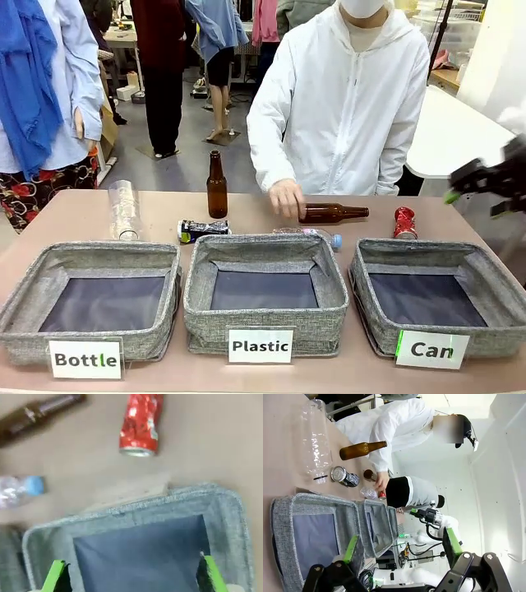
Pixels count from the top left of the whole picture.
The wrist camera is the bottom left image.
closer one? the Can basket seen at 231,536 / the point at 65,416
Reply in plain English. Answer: The Can basket seen at 231,536 sits closer.
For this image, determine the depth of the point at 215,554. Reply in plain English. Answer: 12.4 inches.
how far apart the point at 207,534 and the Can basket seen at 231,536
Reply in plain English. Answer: Around 2.1 inches, point to point.
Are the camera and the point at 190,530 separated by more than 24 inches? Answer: No
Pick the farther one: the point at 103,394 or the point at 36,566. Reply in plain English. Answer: The more distant is the point at 103,394.
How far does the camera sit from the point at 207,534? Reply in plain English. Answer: 12.5 inches.
